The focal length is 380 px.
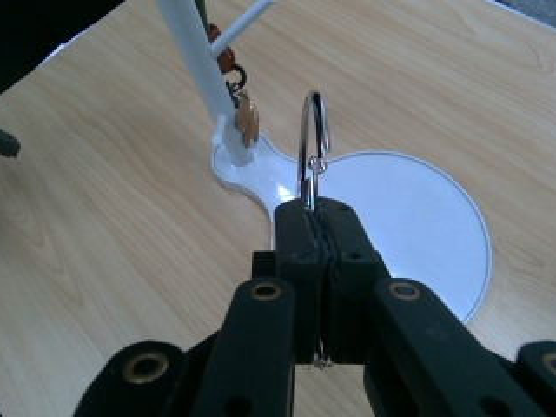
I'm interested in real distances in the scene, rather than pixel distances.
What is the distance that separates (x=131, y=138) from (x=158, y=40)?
0.14 metres

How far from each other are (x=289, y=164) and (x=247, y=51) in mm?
162

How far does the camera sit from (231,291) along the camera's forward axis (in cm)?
31.7

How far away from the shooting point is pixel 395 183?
1.051 feet

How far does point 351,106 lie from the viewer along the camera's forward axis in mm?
371

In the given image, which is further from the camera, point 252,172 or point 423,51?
point 423,51

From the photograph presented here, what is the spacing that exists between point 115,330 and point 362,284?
298mm

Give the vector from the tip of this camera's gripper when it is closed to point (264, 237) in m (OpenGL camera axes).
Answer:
(-0.020, -0.019, -0.219)

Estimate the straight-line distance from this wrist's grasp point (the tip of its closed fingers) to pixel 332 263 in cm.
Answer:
2.9

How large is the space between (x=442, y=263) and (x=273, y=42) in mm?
294

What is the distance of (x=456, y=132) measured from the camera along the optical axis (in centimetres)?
34.2

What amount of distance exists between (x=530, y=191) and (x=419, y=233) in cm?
10.3

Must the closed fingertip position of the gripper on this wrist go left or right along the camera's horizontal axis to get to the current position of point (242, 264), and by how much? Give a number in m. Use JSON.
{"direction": "left", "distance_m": 0.040}

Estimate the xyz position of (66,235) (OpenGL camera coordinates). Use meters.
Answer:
(-0.204, -0.026, -0.365)

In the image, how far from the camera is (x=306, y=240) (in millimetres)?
89

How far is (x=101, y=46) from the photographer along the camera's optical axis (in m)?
0.47

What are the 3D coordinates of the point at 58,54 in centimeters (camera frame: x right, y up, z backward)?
(-27.6, 19.4, -47.2)

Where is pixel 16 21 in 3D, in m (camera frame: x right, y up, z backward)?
(-0.717, 0.513, -1.030)

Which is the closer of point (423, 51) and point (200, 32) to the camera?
point (200, 32)

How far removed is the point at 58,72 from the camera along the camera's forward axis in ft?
1.51

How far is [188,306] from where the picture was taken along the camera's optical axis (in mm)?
318

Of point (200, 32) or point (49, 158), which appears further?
point (49, 158)

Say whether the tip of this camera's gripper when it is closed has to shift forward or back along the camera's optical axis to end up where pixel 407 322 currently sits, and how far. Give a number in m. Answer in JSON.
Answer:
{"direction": "back", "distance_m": 0.049}

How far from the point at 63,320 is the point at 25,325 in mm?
37

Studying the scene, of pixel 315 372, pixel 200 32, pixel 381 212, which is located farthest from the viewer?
pixel 381 212

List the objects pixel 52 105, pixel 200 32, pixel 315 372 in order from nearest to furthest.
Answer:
pixel 200 32
pixel 315 372
pixel 52 105

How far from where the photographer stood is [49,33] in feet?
3.64
